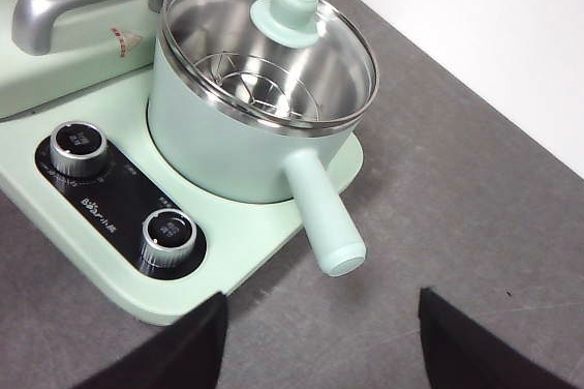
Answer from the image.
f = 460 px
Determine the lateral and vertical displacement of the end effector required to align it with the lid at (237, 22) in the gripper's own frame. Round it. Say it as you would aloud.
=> Left: seven centimetres / up: seven centimetres
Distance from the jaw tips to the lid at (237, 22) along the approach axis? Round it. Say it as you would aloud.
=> Twenty-eight centimetres
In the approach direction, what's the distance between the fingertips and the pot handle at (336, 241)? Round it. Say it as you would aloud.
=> Fifteen centimetres
